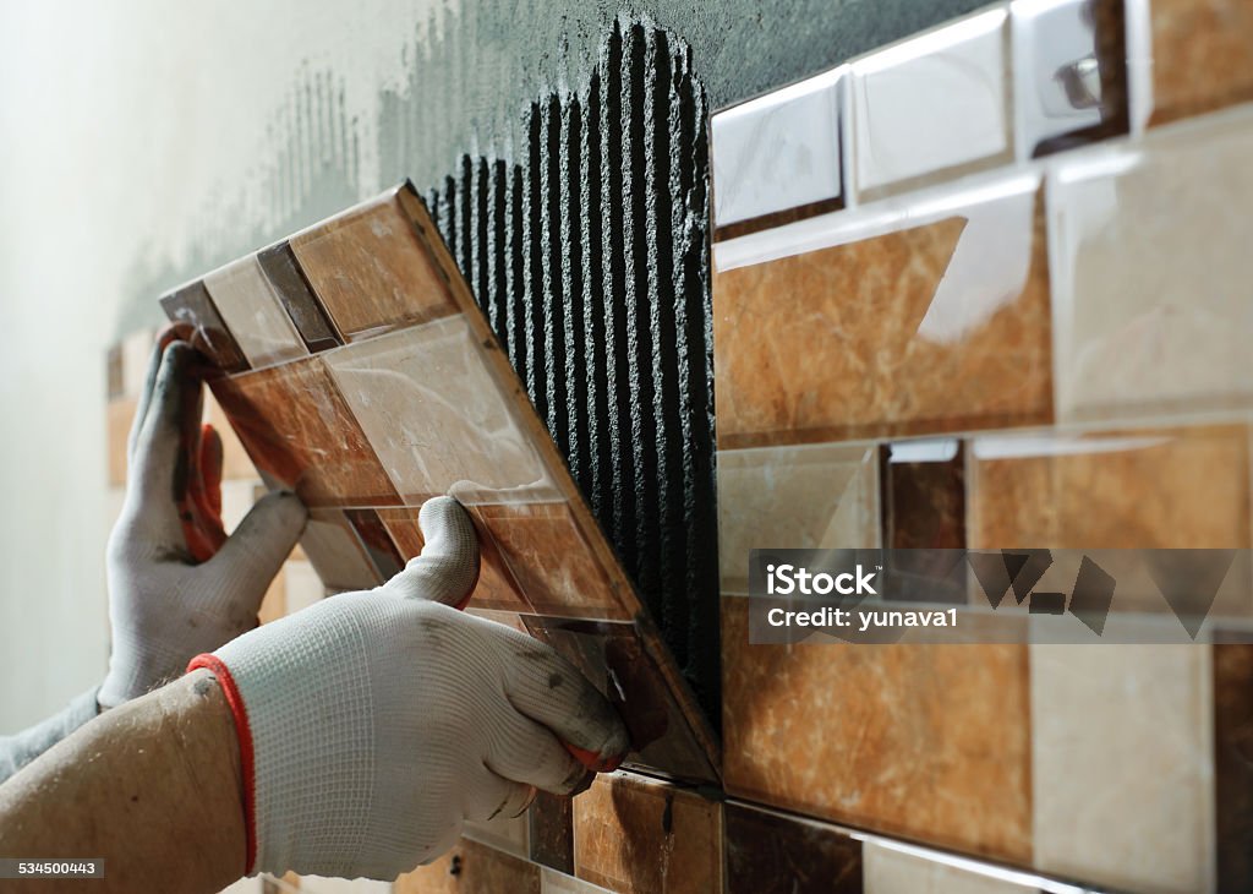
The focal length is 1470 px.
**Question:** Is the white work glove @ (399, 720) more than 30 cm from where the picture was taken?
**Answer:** yep

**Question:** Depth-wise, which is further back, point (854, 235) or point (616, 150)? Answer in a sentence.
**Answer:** Between point (616, 150) and point (854, 235), the one that lies farther from the camera is point (616, 150).

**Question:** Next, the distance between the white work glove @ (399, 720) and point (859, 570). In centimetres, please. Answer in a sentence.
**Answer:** Going straight from the white work glove @ (399, 720) to point (859, 570) covers 17.4 cm.

